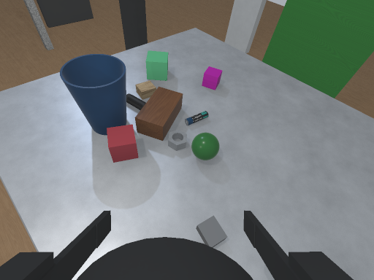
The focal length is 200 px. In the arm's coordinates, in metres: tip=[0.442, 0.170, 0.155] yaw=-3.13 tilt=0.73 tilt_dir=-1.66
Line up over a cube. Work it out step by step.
Cube: pixel (122, 143)
Going straight down, the gripper lands at: (170, 258)
Offset right in the image ≈ -0.081 m
Offset up in the image ≈ 0.147 m
Image right, in the arm's axes = (cos(yaw), sin(yaw)) = (cos(-3.13), sin(-3.13)) = (-1.000, -0.012)
Image up, in the arm's axes = (-sin(yaw), cos(yaw)) = (0.012, -1.000)
Move = offset right · image right + offset up · image up = -0.081 · (-1.000, -0.012) + 0.147 · (0.012, -1.000) = (0.083, -0.146) m
New position = tip + move = (0.442, 0.170) + (0.083, -0.146) = (0.525, 0.024) m
Length of the move = √(0.083² + (-0.146)²) = 0.168 m
Already lined up (within 0.02 m)? 0.168 ≥ 0.02, so no
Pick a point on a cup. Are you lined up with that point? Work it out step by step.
Cup: pixel (98, 99)
Going straight down, the gripper lands at: (170, 258)
Offset right in the image ≈ -0.115 m
Offset up in the image ≈ 0.185 m
Image right, in the arm's axes = (cos(yaw), sin(yaw)) = (cos(-3.13), sin(-3.13)) = (-1.000, -0.012)
Image up, in the arm's axes = (-sin(yaw), cos(yaw)) = (0.012, -1.000)
Move = offset right · image right + offset up · image up = -0.115 · (-1.000, -0.012) + 0.185 · (0.012, -1.000) = (0.117, -0.184) m
New position = tip + move = (0.442, 0.170) + (0.117, -0.184) = (0.559, -0.014) m
Length of the move = √(0.117² + (-0.184)²) = 0.218 m
Lined up (within 0.02 m)? 0.218 ≥ 0.02, so no
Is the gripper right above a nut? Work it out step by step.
Nut: pixel (179, 136)
Going straight down, the gripper lands at: (170, 258)
Offset right in the image ≈ 0.007 m
Offset up in the image ≈ 0.195 m
Image right, in the arm's axes = (cos(yaw), sin(yaw)) = (cos(-3.13), sin(-3.13)) = (-1.000, -0.012)
Image up, in the arm's axes = (-sin(yaw), cos(yaw)) = (0.012, -1.000)
Move = offset right · image right + offset up · image up = 0.007 · (-1.000, -0.012) + 0.195 · (0.012, -1.000) = (-0.005, -0.195) m
New position = tip + move = (0.442, 0.170) + (-0.005, -0.195) = (0.437, -0.025) m
Length of the move = √((-0.005)² + (-0.195)²) = 0.195 m
Lined up (within 0.02 m)? 0.195 ≥ 0.02, so no
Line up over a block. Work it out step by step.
Block: pixel (211, 232)
Going straight down, the gripper lands at: (170, 258)
Offset right in the image ≈ 0.052 m
Offset up in the image ≈ 0.028 m
Image right, in the arm's axes = (cos(yaw), sin(yaw)) = (cos(-3.13), sin(-3.13)) = (-1.000, -0.012)
Image up, in the arm's axes = (-sin(yaw), cos(yaw)) = (0.012, -1.000)
Move = offset right · image right + offset up · image up = 0.052 · (-1.000, -0.012) + 0.028 · (0.012, -1.000) = (-0.052, -0.029) m
New position = tip + move = (0.442, 0.170) + (-0.052, -0.029) = (0.390, 0.141) m
Length of the move = √((-0.052)² + (-0.029)²) = 0.060 m
Already lined up (within 0.02 m)? 0.060 ≥ 0.02, so no
